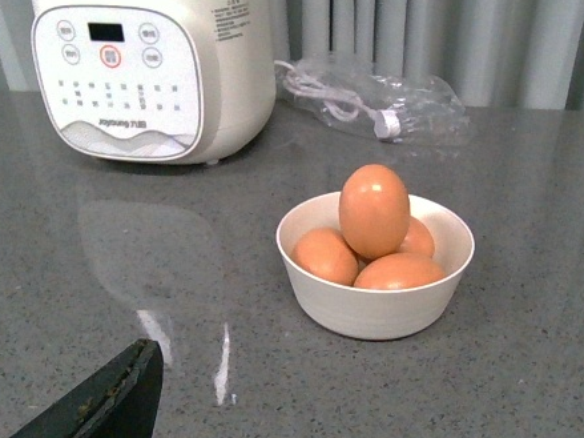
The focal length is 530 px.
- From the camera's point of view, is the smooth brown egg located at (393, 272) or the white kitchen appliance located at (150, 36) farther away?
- That's the white kitchen appliance.
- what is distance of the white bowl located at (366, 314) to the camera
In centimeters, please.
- I'd say 28.7 cm.
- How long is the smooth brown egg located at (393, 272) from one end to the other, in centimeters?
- 4.7 cm.
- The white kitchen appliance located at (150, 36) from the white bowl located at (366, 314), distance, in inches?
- Estimated: 11.6 in.
